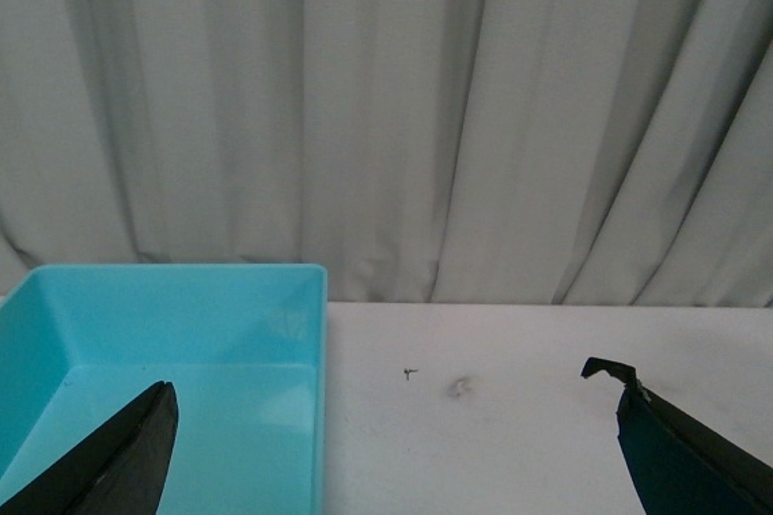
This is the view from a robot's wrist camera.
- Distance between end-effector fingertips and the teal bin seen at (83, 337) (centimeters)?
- 44.2cm
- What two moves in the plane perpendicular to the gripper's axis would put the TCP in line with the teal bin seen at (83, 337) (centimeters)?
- 23.2cm to the left / 21.9cm down
